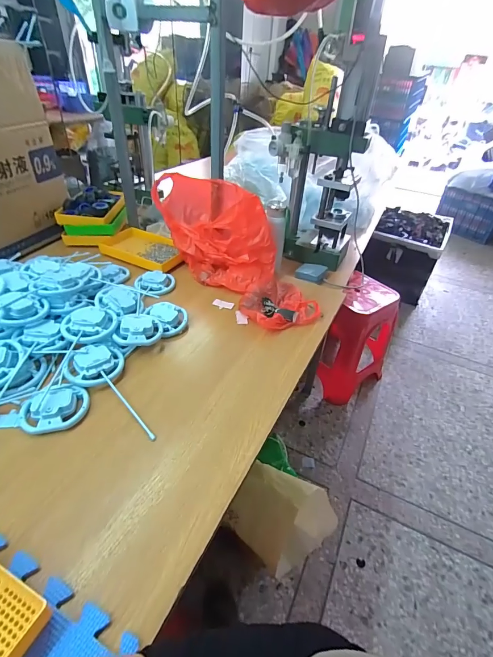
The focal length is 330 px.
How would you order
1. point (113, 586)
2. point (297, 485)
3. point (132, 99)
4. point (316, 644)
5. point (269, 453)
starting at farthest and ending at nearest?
point (132, 99) > point (269, 453) > point (297, 485) > point (113, 586) > point (316, 644)

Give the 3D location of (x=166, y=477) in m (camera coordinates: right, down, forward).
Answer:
(-0.121, 0.224, 0.499)

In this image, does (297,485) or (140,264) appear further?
(140,264)

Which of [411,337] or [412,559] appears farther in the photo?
[411,337]

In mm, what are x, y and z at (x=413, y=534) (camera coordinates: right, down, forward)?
(621, 765, 1217)

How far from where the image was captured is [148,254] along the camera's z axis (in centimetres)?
103.6

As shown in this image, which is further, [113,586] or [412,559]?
[412,559]

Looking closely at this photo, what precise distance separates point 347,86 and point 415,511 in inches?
58.12

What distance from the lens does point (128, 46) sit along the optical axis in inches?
51.77

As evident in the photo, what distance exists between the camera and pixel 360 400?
5.487 feet

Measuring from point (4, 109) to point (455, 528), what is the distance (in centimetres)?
199.7

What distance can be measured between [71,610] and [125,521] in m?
0.10

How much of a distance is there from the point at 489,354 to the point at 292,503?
204.9 cm

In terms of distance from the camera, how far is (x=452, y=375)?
1953mm

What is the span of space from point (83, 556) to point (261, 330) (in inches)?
20.39

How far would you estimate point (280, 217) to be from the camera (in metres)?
0.95

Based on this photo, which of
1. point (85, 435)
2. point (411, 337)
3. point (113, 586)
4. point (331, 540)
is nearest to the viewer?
point (113, 586)

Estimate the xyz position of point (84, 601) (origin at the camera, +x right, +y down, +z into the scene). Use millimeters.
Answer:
(-185, 311, 379)

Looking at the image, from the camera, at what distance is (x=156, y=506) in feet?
1.53

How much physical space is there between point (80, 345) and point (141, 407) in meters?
0.19

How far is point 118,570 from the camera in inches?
15.94

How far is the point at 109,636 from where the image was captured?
1.176ft

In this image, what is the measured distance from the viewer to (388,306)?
57.93 inches
